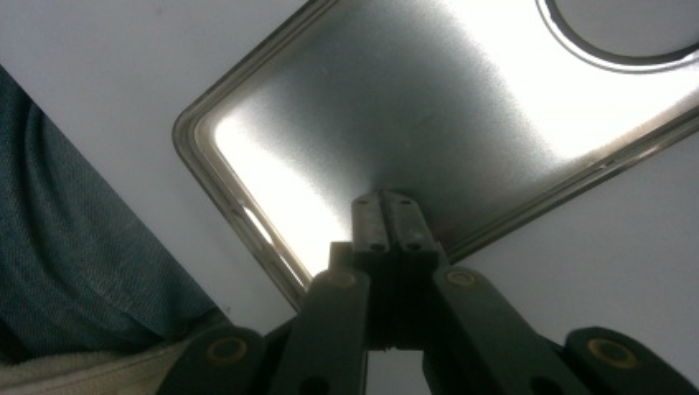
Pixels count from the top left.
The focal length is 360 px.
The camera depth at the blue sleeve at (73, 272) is 7.1 inches.
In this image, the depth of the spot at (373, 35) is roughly 3.9 inches.
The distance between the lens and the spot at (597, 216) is 4.0 inches.
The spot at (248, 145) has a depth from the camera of 4.4 inches.
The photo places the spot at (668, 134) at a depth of 3.6 inches.
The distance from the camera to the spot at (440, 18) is 3.7 inches.
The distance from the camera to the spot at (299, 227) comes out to 4.7 inches.
